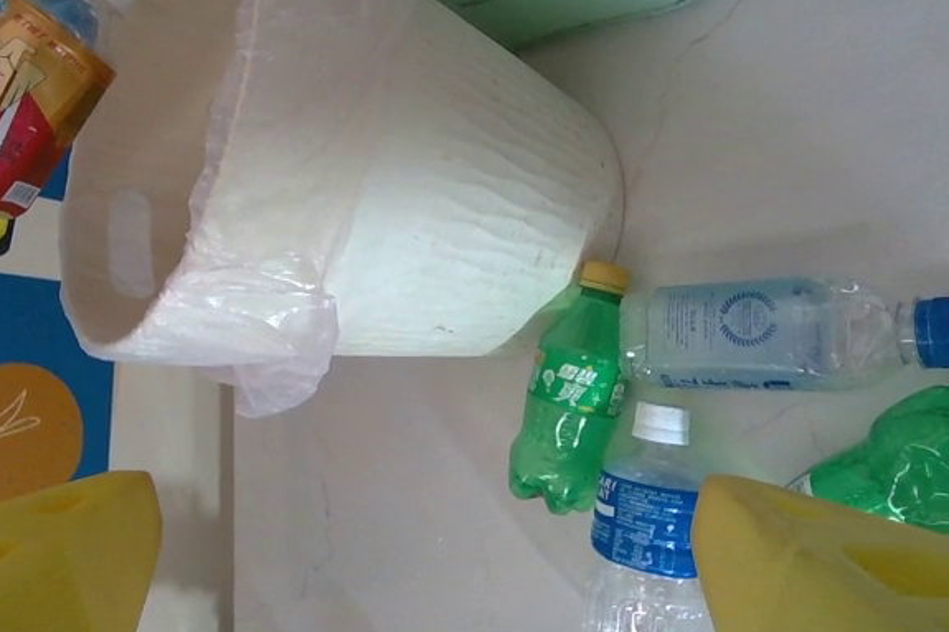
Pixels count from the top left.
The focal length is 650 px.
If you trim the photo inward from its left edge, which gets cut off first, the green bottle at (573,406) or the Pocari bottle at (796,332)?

the green bottle

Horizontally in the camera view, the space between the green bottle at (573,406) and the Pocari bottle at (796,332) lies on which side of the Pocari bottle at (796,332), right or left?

left

